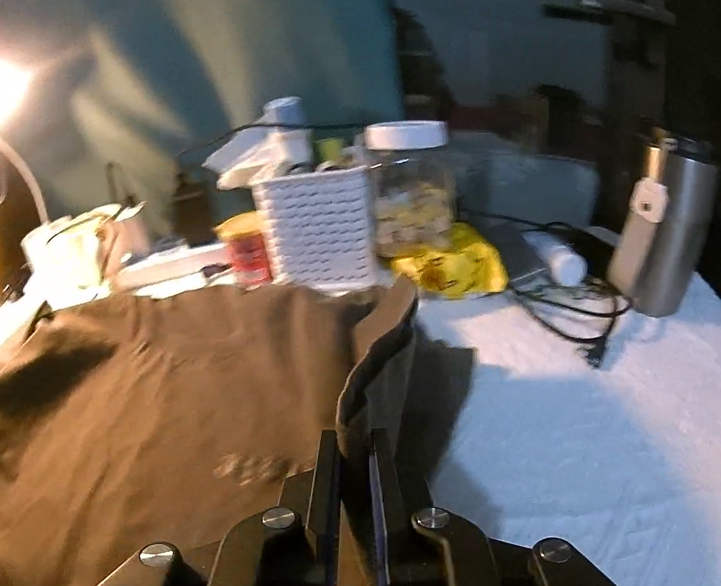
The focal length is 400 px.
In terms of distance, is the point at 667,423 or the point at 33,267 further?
the point at 33,267

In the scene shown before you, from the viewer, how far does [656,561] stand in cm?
12.9

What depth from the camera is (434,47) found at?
41.1 cm

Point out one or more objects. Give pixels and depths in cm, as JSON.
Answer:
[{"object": "T-shirt", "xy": [131, 418], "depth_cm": 24.9}, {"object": "steel flask", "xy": [666, 224], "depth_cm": 24.5}]

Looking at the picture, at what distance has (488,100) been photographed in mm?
463

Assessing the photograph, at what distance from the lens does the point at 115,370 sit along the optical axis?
295 mm

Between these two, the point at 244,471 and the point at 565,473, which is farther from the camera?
the point at 244,471

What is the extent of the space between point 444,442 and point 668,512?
15.0 centimetres

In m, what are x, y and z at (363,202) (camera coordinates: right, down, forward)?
(0.003, -0.076, 0.329)

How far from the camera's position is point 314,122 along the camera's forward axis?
13.92 inches

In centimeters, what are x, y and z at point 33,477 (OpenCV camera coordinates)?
(-24.6, 13.0, 19.7)

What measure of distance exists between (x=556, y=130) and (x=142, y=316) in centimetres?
56.0

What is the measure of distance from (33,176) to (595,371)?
2.313 feet

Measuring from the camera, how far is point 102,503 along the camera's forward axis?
18.7cm

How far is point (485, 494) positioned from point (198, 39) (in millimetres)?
434

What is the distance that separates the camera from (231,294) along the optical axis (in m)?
0.330

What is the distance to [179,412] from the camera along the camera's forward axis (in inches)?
9.97

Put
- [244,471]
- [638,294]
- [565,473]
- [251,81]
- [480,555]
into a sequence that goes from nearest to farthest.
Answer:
[480,555], [565,473], [244,471], [638,294], [251,81]
